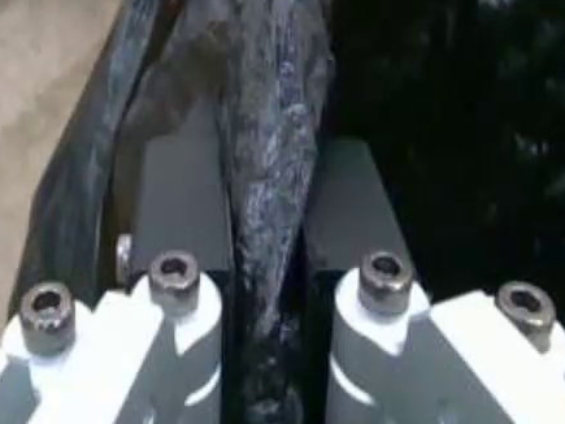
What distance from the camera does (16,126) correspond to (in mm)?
715

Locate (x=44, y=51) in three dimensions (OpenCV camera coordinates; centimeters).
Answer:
(-31.6, -15.9, 80.2)

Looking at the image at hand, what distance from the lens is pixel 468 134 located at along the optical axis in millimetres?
225

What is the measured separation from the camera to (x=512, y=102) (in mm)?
222

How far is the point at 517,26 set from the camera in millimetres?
206

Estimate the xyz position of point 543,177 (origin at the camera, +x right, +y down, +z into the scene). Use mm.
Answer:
(91, -10, 240)

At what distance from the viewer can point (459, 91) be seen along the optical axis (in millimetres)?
213

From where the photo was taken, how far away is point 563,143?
0.234 metres

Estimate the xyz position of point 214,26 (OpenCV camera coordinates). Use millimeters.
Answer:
(-13, -26, 119)

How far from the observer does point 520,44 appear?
210 millimetres

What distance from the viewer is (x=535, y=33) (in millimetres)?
210

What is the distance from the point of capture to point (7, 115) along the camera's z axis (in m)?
0.719
